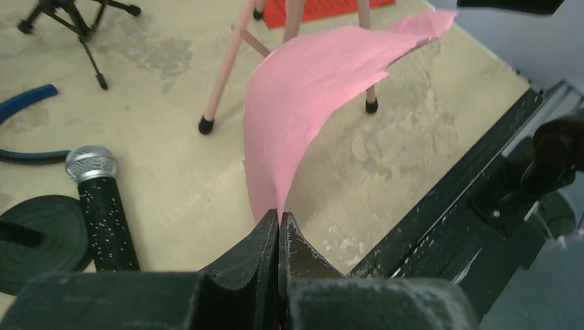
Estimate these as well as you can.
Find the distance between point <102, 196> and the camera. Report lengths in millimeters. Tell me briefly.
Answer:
Point <102, 196> has a depth from the camera of 328 mm.
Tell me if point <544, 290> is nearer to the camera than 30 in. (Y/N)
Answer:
Y
